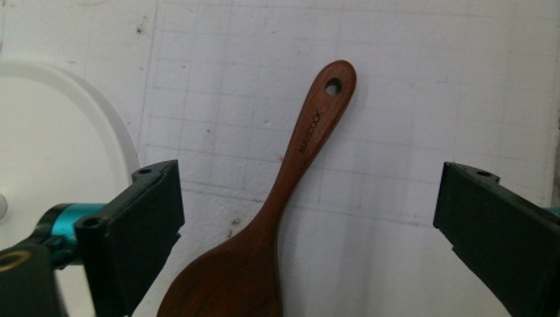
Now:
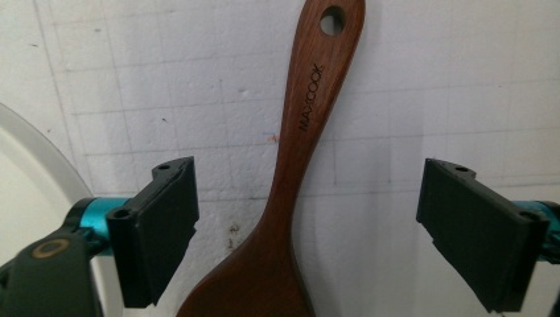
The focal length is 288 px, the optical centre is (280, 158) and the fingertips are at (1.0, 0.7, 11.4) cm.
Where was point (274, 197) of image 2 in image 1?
[270, 198]
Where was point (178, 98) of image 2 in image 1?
[222, 118]
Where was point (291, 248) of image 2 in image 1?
[274, 243]
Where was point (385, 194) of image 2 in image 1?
[354, 217]
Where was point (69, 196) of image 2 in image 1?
[127, 169]
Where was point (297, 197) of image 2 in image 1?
[287, 205]
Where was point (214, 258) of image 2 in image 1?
[215, 243]
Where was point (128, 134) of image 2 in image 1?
[181, 136]
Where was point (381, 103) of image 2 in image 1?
[361, 148]
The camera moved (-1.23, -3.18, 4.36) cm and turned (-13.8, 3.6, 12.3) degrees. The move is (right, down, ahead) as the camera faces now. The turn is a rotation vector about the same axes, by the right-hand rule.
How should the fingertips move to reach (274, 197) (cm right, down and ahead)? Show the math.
In image 1: (270, 198)
Lens distortion: small
Without the rotation = (270, 198) rotated by (13.8, -3.6, -12.3) degrees = (253, 132)
Shift in y = 132 - 197 = -65 px
Pixels from centre = 132 - 158 = -26 px
Depth = (focal length * move down - pixels from centre * move ahead) / shift = (288 * (-3.18) - (-26) * 4.36) / (-65) = (-915.84 - (-113.36)) / (-65) = -802.48 / (-65) = 12.3 cm
Right of the camera = (x - centre x) * depth / focal length = (274 - 280) * 12.3 / 288 = -0.3 cm
Down from the camera = (y - centre y) * depth / focal length = (197 - 158) * 12.3 / 288 = 1.7 cm
Offset = (right, down, depth) - fingertips = (-0.3, 1.7, 12.3) - (1.0, 0.7, 11.4) = (-1.3, 1.0, 0.9) cm
Is that point where the fingertips would close? maybe
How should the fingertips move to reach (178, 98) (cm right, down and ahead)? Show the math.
In image 1: (222, 118)
Lens distortion: small
Without the rotation = (222, 118) rotated by (13.8, -3.6, -12.3) degrees = (183, 59)
Shift in y = 59 - 98 = -39 px
Pixels from centre = 59 - 158 = -99 px
Depth = (focal length * move down - pixels from centre * move ahead) / shift = (288 * (-3.18) - (-99) * 4.36) / (-39) = (-915.84 - (-431.64)) / (-39) = -484.2 / (-39) = 12.4 cm
Right of the camera = (x - centre x) * depth / focal length = (178 - 280) * 12.4 / 288 = -4.4 cm
Down from the camera = (y - centre y) * depth / focal length = (98 - 158) * 12.4 / 288 = -2.6 cm
Offset = (right, down, depth) - fingertips = (-4.4, -2.6, 12.4) - (1.0, 0.7, 11.4) = (-5.4, -3.3, 1.0) cm
Is that point where the fingertips would close? no
